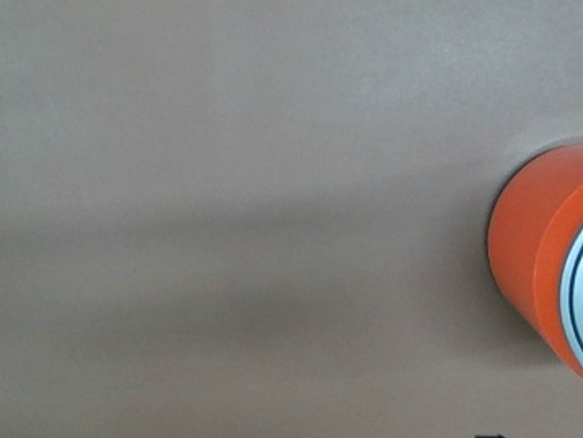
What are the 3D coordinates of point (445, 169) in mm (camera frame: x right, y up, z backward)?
(149, 48, -604)

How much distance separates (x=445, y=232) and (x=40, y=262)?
41.4 centimetres

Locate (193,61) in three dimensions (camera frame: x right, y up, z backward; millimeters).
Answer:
(-94, 152, -616)

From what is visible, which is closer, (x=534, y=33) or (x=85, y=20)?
(x=534, y=33)

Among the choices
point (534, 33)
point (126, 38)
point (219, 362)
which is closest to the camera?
point (534, 33)

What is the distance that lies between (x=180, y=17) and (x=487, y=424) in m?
0.508

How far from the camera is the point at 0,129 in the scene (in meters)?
0.649

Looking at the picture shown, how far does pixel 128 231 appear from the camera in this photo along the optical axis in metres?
0.650

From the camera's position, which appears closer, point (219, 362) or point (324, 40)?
point (324, 40)

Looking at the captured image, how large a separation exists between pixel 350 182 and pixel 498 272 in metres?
0.164

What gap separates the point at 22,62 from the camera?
636 mm

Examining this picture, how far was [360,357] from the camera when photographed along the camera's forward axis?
642 mm

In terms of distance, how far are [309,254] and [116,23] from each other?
292mm

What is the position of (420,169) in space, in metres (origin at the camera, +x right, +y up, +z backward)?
(0.125, 0.048, -0.606)

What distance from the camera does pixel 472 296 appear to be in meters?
0.619

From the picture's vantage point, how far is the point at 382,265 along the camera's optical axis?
0.625m

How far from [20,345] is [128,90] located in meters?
0.293

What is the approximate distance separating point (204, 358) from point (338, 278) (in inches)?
6.44

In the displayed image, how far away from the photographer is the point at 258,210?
63.1 centimetres

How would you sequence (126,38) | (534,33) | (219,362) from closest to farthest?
1. (534,33)
2. (126,38)
3. (219,362)

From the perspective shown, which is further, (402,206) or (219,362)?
(219,362)

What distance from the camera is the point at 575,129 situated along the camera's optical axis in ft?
1.915

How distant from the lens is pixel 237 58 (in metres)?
0.611
